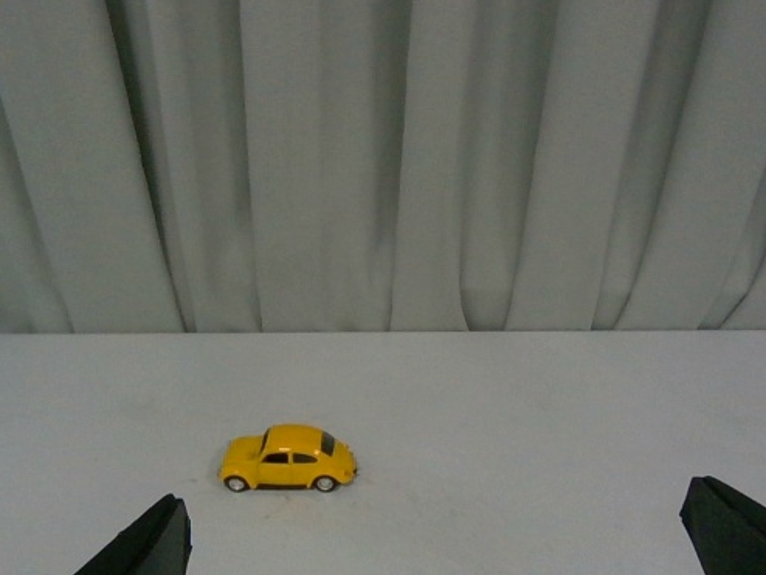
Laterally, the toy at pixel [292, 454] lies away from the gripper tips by 5.8 cm to the left.
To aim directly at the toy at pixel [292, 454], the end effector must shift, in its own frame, down.
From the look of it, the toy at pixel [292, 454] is 44.7 cm from the camera.
